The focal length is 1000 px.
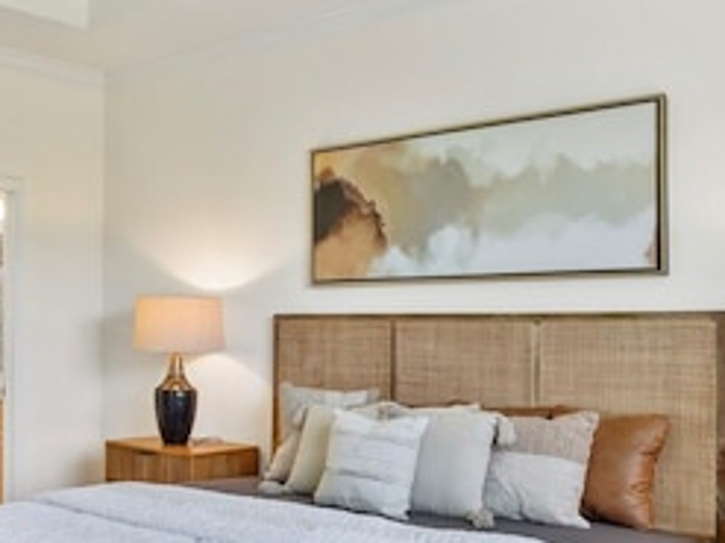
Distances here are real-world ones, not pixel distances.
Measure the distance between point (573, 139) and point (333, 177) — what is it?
108 cm

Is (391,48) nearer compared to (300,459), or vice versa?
(300,459)

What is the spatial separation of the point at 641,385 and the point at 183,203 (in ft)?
7.99

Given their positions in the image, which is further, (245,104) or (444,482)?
(245,104)

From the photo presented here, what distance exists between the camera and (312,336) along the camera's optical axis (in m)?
4.62

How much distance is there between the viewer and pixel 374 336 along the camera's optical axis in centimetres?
443

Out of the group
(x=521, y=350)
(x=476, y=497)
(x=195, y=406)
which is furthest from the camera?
(x=195, y=406)

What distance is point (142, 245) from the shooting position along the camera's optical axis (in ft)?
17.5

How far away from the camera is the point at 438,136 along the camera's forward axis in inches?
171

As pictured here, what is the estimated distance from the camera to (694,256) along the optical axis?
381cm

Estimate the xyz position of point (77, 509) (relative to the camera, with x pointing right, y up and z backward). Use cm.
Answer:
(-93, -79, -316)

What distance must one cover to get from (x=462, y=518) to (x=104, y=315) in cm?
278

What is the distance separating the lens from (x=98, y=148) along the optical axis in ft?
18.1

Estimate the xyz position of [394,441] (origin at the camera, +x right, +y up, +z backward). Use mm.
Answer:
(95, -577, -3466)

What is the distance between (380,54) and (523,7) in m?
0.65

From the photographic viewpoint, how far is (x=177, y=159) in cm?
520

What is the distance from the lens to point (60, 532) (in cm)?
283

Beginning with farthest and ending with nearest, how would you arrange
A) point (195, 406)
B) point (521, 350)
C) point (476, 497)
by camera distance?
point (195, 406) → point (521, 350) → point (476, 497)

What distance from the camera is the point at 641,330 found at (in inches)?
151

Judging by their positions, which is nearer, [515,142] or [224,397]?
[515,142]

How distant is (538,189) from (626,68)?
0.52 metres

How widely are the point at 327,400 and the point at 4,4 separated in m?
2.23

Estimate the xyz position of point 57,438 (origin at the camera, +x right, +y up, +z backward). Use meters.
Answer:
(-1.65, -0.91, -5.20)
